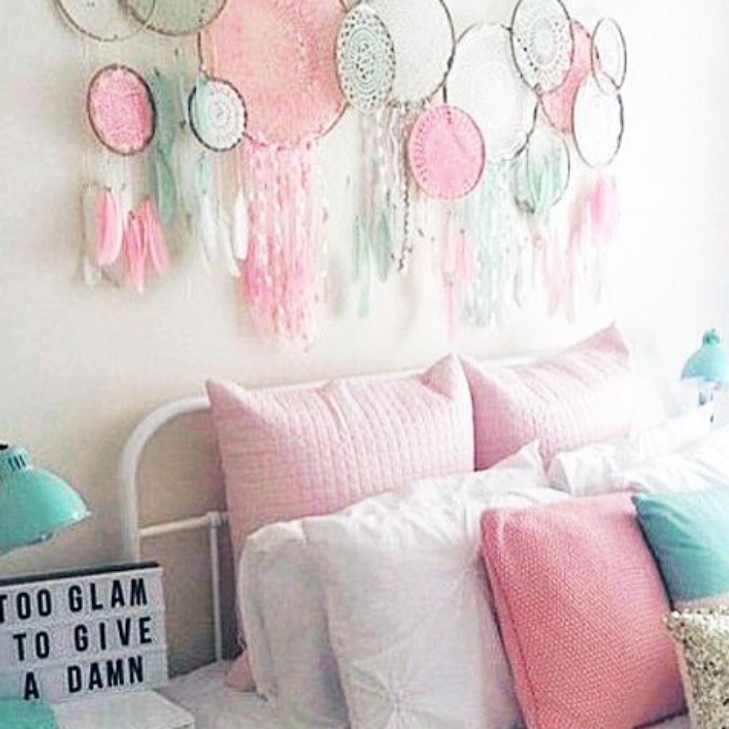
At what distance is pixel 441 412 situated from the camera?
2.16 meters

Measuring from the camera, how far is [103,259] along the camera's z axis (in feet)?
6.33

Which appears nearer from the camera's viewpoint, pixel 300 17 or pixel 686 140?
pixel 300 17

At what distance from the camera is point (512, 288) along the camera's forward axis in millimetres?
2545

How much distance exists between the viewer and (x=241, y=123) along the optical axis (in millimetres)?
2061

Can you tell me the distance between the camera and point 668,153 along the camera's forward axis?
9.42 feet

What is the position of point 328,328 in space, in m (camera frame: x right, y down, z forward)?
(-0.07, -0.07, 2.25)

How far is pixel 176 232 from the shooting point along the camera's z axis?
2.03m

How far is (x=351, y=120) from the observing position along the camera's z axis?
2.24 m

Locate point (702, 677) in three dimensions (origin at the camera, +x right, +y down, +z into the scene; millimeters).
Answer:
(496, 460, 1708)

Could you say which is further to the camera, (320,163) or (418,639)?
(320,163)

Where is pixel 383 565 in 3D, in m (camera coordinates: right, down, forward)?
(0.03, 0.30, 1.73)

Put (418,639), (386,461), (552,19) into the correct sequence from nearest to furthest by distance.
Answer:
(418,639) < (386,461) < (552,19)

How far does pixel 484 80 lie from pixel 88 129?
89cm

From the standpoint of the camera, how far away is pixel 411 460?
2.09m

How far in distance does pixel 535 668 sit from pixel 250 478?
564 mm

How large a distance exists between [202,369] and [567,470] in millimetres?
683

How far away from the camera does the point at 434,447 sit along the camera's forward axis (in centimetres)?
212

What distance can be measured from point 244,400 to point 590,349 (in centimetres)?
91

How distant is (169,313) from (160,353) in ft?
0.23

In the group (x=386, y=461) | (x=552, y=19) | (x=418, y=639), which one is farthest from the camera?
(x=552, y=19)

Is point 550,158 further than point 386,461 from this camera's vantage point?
Yes

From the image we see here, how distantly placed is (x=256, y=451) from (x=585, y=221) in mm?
1091
